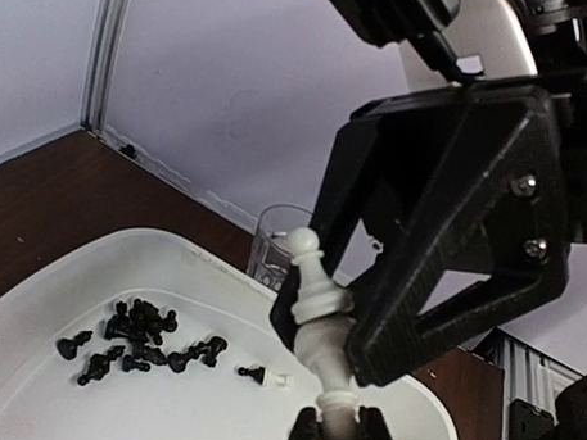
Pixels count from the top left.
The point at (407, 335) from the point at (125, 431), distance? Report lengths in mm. 301 millimetres
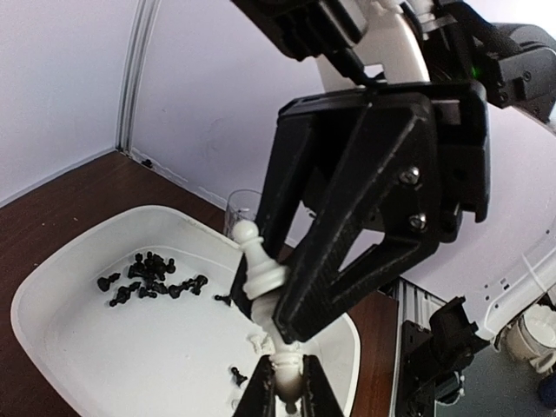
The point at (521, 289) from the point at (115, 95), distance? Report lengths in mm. 809 millimetres
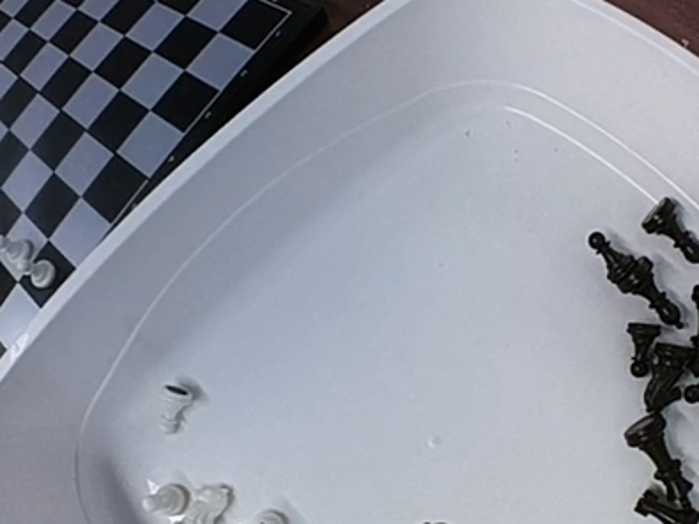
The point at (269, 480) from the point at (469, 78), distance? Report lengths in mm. 217 millimetres
